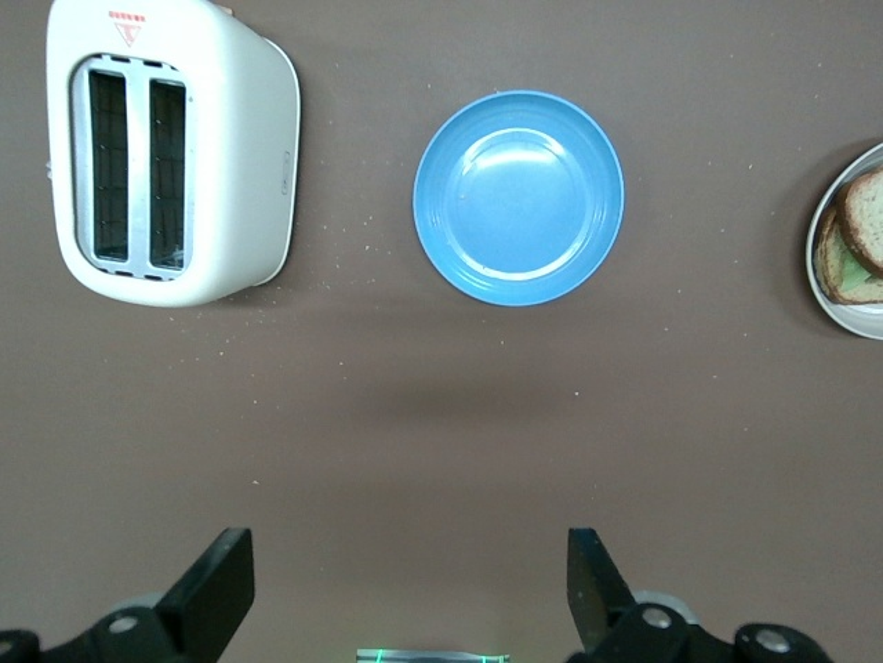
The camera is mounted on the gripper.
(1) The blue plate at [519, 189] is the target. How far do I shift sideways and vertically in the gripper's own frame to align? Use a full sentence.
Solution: The alignment correction needed for the blue plate at [519, 189] in the gripper's frame is 8.0 cm right and 17.4 cm up.
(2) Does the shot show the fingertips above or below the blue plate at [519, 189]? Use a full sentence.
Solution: The fingertips appear below the blue plate at [519, 189] in the shot.
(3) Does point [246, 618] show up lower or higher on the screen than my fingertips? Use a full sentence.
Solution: In the photo, point [246, 618] appears lower than the fingertips.
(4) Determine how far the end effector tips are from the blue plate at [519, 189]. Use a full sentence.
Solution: The blue plate is located 41.7 cm from the end effector's fingertips.
